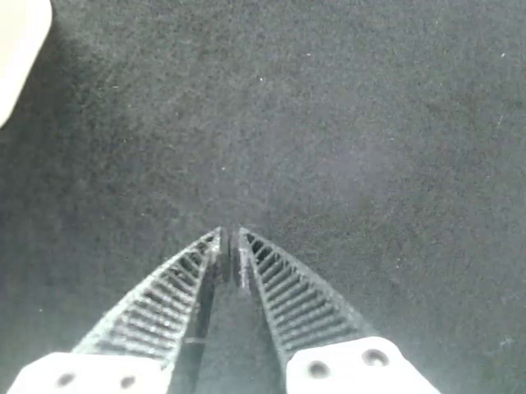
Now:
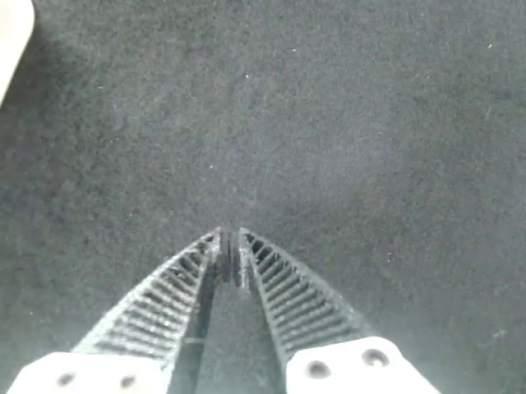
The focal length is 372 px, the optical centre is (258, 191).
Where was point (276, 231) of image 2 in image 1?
[286, 235]
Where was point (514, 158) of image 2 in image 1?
[524, 167]
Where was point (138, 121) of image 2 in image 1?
[152, 121]
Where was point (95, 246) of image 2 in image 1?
[106, 245]
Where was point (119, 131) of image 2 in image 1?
[133, 131]
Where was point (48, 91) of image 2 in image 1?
[64, 89]
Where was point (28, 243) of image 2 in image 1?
[40, 240]
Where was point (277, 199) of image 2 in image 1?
[288, 203]
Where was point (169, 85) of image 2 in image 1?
[184, 87]
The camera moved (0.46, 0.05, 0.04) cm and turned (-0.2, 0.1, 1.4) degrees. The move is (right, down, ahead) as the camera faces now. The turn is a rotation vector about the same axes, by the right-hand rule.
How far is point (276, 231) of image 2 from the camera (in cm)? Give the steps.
In image 1: (286, 235)
Lens distortion: small
Without the rotation = (286, 235) rotated by (0.2, -0.1, -1.4) degrees = (286, 233)
Shift in x = 286 - 276 = 10 px
Pixels from centre = 286 - 258 = 28 px
Depth = (focal length × move right - pixels from centre × move ahead) / shift = (372 × 0.46 - 28 × 0.04) / 10 = (171.12 - 1.12) / 10 = 170 / 10 = 17.0 cm
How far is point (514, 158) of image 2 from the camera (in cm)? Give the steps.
In image 1: (524, 167)
Lens distortion: small
Without the rotation = (524, 167) rotated by (0.2, -0.1, -1.4) degrees = (522, 159)
Shift in x = 522 - 514 = 8 px, too small to triangulate
Depth ≈ 18.5 cm
